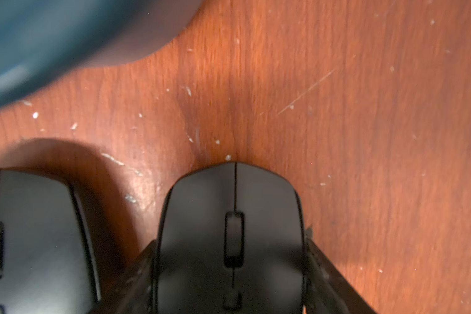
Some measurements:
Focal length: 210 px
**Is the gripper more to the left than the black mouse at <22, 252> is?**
No

